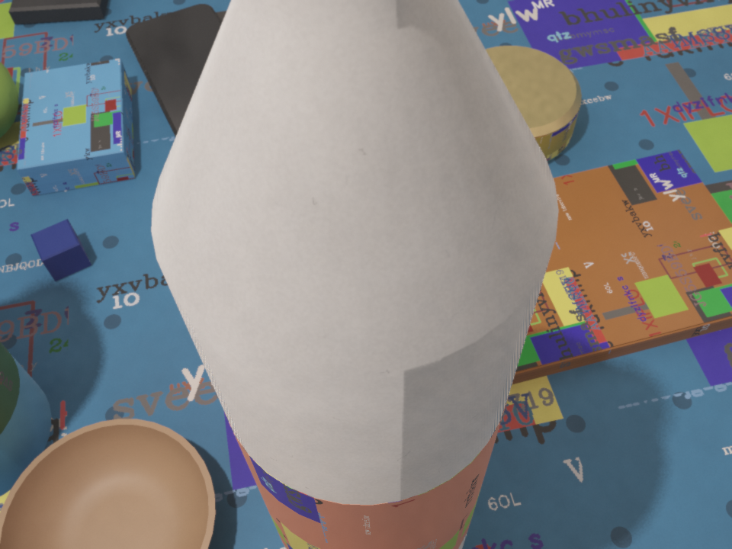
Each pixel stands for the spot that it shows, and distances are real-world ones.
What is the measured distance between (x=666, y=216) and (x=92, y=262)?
0.339 metres

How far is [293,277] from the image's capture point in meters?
0.130

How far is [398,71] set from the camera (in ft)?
0.373

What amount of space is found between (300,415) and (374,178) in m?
0.060

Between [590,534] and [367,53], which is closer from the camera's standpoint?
[367,53]

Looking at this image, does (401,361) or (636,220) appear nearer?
(401,361)

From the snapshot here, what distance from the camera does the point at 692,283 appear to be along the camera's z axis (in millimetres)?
407

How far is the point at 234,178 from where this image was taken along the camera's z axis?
127 mm

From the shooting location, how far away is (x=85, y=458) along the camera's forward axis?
1.179ft

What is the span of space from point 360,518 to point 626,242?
275 millimetres

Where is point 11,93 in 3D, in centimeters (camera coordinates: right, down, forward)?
(-22.9, -11.7, 48.1)

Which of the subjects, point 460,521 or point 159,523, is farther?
point 159,523

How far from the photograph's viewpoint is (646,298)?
40.3cm

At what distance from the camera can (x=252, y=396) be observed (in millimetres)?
160

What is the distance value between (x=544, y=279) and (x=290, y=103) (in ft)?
1.041

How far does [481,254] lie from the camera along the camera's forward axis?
0.135 m

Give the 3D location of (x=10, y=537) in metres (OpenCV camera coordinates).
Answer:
(-0.159, 0.117, 0.332)
